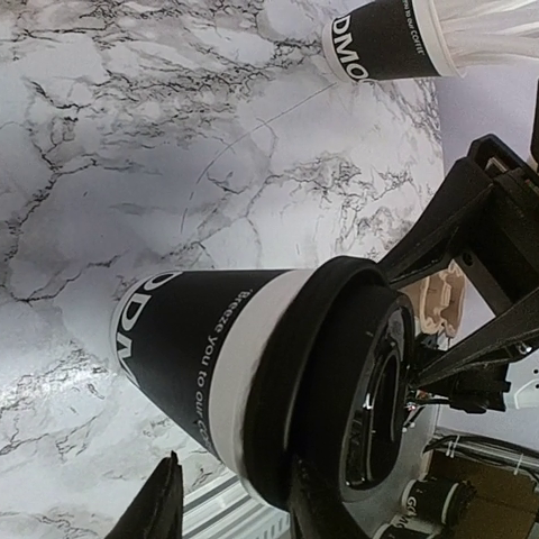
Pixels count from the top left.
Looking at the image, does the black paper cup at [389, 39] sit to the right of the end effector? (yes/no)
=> Yes.
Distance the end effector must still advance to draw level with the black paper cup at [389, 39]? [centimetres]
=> 22.2 cm.
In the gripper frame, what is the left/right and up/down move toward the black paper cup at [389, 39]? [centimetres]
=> Right 11.6 cm; up 15.3 cm.
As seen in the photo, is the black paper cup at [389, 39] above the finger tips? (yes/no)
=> Yes.
